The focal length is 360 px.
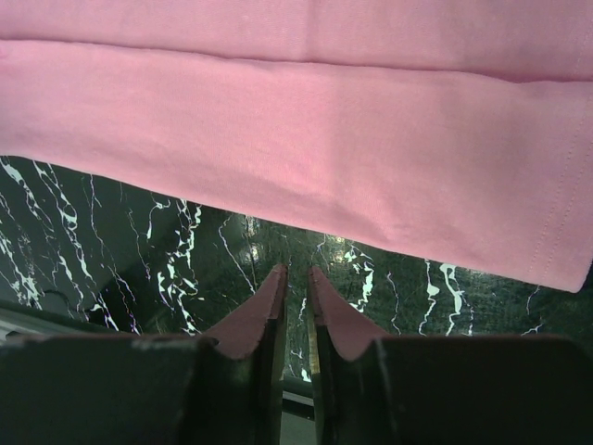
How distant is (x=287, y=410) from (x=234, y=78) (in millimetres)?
272

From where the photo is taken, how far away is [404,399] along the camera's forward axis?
3.2 centimetres

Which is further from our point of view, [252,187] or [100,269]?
[100,269]

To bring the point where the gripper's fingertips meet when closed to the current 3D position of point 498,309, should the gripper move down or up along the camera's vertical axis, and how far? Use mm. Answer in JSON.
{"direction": "down", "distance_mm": 28}

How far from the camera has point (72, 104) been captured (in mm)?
279

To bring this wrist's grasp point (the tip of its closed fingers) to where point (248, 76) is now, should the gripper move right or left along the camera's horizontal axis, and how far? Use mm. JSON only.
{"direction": "left", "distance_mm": 28}

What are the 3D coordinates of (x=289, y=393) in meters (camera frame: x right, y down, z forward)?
(-0.009, 0.143, 0.310)

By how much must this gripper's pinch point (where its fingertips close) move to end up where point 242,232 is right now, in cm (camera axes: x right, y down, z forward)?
(-4.0, -1.5, 11.5)

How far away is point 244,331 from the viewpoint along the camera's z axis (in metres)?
0.082

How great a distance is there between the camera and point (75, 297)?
403 millimetres

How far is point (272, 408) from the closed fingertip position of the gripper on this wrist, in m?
0.066

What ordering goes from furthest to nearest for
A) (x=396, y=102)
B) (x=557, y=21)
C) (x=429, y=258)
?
(x=429, y=258) → (x=396, y=102) → (x=557, y=21)

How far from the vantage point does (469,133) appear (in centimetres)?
17.6

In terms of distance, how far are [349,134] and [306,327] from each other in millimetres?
149

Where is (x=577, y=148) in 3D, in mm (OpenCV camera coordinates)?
(123, -34, 159)

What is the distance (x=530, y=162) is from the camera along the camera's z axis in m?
0.169

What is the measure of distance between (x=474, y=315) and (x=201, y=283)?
0.207 m

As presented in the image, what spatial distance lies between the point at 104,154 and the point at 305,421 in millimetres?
279

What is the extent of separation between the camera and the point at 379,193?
206 millimetres

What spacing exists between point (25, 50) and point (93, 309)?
256 mm

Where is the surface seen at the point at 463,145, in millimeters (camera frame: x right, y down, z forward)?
(81, -40, 179)

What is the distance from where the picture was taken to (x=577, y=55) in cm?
14.9

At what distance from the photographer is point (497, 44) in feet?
0.520

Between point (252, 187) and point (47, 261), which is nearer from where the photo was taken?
point (252, 187)

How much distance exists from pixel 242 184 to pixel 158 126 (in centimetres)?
7.5

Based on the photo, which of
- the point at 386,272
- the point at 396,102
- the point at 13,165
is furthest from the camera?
the point at 13,165
